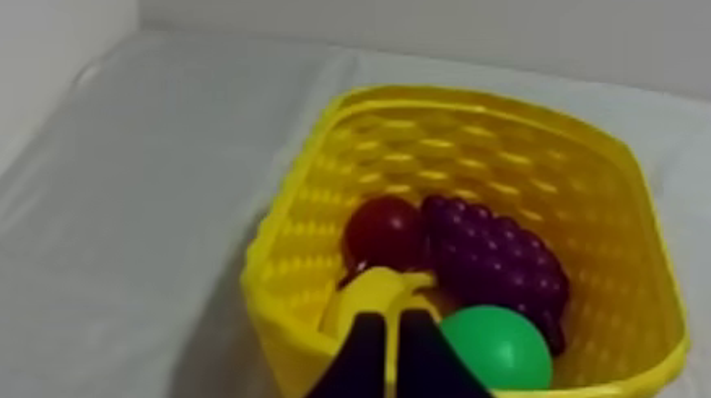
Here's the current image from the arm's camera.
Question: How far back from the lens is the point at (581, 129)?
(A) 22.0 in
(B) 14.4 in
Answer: (B)

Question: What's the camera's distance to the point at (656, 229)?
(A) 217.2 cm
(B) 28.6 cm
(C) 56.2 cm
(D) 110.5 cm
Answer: (B)

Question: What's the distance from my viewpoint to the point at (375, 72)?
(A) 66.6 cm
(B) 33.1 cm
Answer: (A)

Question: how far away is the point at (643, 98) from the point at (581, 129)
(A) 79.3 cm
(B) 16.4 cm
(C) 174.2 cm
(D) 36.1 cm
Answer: (D)

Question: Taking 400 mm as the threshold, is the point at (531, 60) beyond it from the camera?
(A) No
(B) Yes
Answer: (B)

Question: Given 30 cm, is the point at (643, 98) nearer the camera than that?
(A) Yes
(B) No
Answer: (B)

